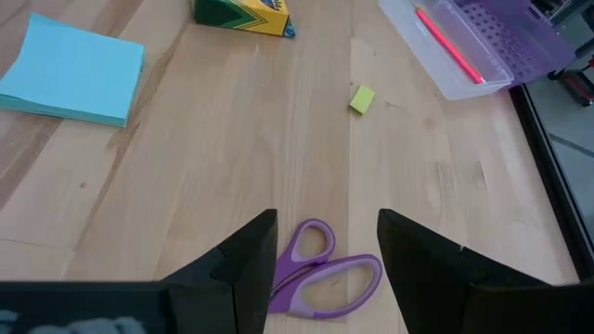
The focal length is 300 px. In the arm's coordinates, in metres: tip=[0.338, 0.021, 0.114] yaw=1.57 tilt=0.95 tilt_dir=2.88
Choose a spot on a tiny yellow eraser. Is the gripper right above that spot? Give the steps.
Tiny yellow eraser: at (362, 100)
Going straight down, the gripper lands at: (252, 283)
Error right in the image ≈ 0.108 m
Error up in the image ≈ 0.204 m
Image right, in the arm's axes = (cos(yaw), sin(yaw)) = (cos(1.57), sin(1.57)) = (0.001, 1.000)
Image up, in the arm's axes = (-sin(yaw), cos(yaw)) = (-1.000, 0.001)
Move = error right * image right + error up * image up = 0.108 * (0.001, 1.000) + 0.204 * (-1.000, 0.001) = (-0.204, 0.108) m
Target = tip + move = (0.338, 0.021) + (-0.204, 0.108) = (0.134, 0.129) m
Distance to move = sqrt((-0.204)^2 + 0.108^2) = 0.231 m
Lined up (within 0.02 m)? 0.231 >= 0.02, so no
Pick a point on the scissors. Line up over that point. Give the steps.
Scissors: at (288, 302)
Going straight down, the gripper lands at: (252, 283)
Error right in the image ≈ 0.026 m
Error up in the image ≈ -0.011 m
Image right, in the arm's axes = (cos(yaw), sin(yaw)) = (cos(1.57), sin(1.57)) = (0.001, 1.000)
Image up, in the arm's axes = (-sin(yaw), cos(yaw)) = (-1.000, 0.001)
Move = error right * image right + error up * image up = 0.026 * (0.001, 1.000) + (-0.011) * (-1.000, 0.001) = (0.011, 0.026) m
Target = tip + move = (0.338, 0.021) + (0.011, 0.026) = (0.349, 0.047) m
Distance to move = sqrt(0.011^2 + 0.026^2) = 0.028 m
Lined up already (within 0.02 m)? 0.028 >= 0.02, so no
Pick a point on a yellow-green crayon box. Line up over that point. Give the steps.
Yellow-green crayon box: at (251, 15)
Going straight down, the gripper lands at: (252, 283)
Error right in the image ≈ -0.030 m
Error up in the image ≈ 0.263 m
Image right, in the arm's axes = (cos(yaw), sin(yaw)) = (cos(1.57), sin(1.57)) = (0.001, 1.000)
Image up, in the arm's axes = (-sin(yaw), cos(yaw)) = (-1.000, 0.001)
Move = error right * image right + error up * image up = -0.030 * (0.001, 1.000) + 0.263 * (-1.000, 0.001) = (-0.263, -0.030) m
Target = tip + move = (0.338, 0.021) + (-0.263, -0.030) = (0.075, -0.009) m
Distance to move = sqrt((-0.263)^2 + (-0.030)^2) = 0.265 m
Lined up already (within 0.02 m)? 0.265 >= 0.02, so no
